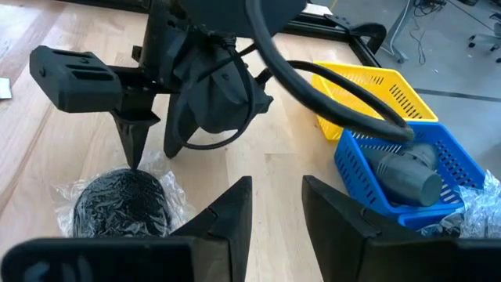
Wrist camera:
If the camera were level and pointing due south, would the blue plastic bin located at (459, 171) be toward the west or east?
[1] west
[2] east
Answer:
1
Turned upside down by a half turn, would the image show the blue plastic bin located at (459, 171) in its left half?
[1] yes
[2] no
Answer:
1
